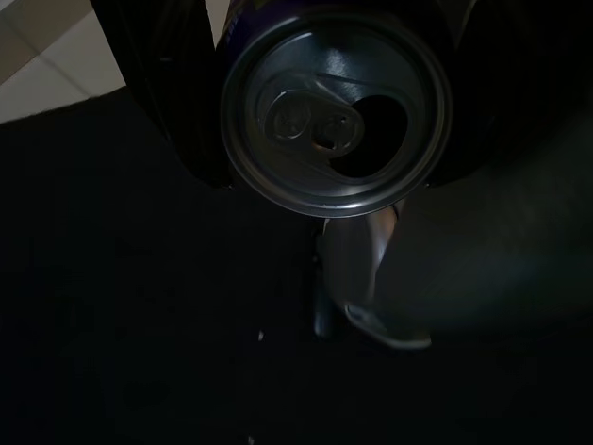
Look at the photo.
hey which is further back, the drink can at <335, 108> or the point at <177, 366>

The point at <177, 366>.

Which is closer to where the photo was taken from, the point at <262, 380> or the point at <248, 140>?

The point at <248, 140>.

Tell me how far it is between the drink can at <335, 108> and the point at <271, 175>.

2.2 centimeters.

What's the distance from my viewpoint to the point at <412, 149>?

8.5 centimeters.

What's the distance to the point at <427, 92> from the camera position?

7.6 centimeters.

